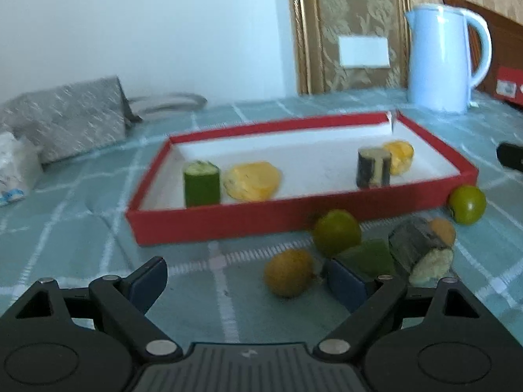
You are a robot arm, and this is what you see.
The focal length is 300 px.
Is the orange-yellow fruit located at (x=288, y=273)'s width under 6cm? Answer: yes
Compare the depth of the grey bag located at (x=66, y=121) and the dark cucumber chunk located at (x=421, y=249); which is closer to the camera? Answer: the dark cucumber chunk
Tell me: the red tray located at (x=291, y=218) or the green wedge located at (x=368, y=257), which is nearer the camera? Answer: the green wedge
